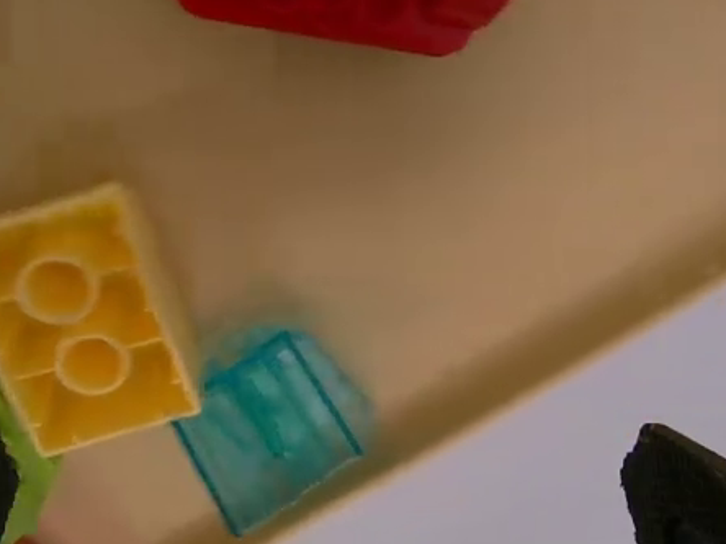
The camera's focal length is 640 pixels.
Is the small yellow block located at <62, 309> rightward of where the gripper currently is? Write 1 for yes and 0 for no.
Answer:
0
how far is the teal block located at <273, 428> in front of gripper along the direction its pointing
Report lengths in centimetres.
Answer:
3.1cm.
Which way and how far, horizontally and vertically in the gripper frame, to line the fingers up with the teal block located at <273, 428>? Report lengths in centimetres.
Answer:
It's 0.9cm to the left and 2.4cm down.
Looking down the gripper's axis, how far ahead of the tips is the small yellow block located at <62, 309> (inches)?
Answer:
0.9in or so.
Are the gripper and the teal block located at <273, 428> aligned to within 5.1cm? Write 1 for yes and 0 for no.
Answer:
1
